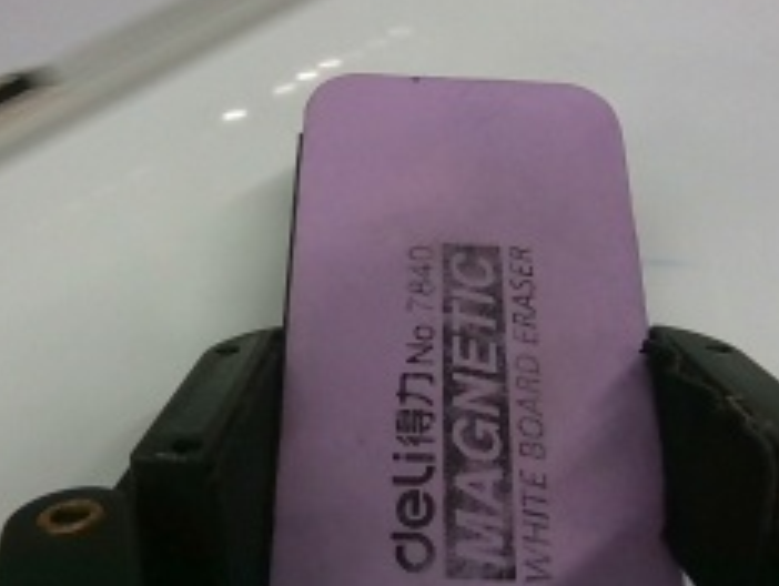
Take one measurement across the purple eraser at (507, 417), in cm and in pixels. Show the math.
Physical span ≈ 4.5 cm
Endpoints: (284, 417), (654, 417)
Span in the image = 654 - 284 = 370 px
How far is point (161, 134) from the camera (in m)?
0.152
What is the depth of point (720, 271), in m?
0.137
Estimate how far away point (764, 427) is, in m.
0.069
